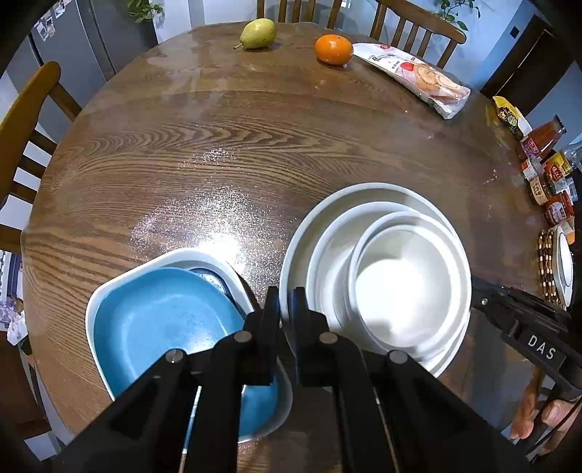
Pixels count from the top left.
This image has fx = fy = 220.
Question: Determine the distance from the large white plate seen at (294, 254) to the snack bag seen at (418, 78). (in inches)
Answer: ~13.9 inches.

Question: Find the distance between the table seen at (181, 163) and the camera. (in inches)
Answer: ~7.6 inches.

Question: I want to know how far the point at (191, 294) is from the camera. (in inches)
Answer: ~5.4 inches.

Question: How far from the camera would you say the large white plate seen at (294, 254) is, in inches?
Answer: ~4.6 inches.

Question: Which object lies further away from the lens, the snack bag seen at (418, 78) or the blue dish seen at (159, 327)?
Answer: The snack bag.

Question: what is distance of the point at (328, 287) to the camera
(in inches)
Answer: ~4.8 inches.

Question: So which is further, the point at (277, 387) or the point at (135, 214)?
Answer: The point at (135, 214).

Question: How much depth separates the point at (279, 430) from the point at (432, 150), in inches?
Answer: ~4.3 inches.

